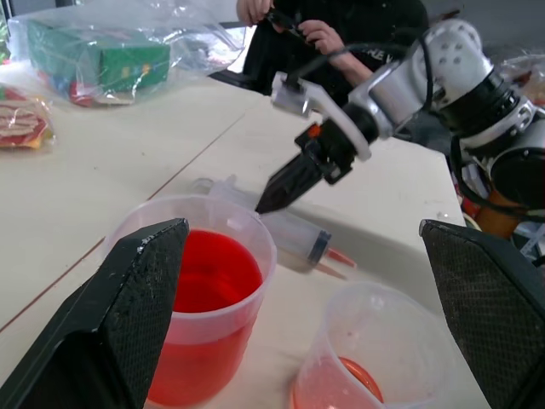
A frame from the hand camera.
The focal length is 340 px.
Operator: For pixel [96, 102] and pixel [335, 248], how much farther from the camera is the first?
Robot: by 144 mm
Operator: What is the Euclidean distance between pixel [334, 147] and pixel [379, 115]?
Robot: Somewhere around 46 mm.
Operator: Distance, pixel [289, 260] to pixel [249, 223]?
Robot: About 122 mm.
Operator: Find the distance between pixel [219, 158] and the camera.
Robot: Around 453 mm.
Operator: Is the distance from the camera to pixel [334, 147] smaller than the distance from the camera to pixel [249, 223]?
Robot: no
Operator: please estimate depth for pixel [289, 260]
Robot: I'd say 317 mm.
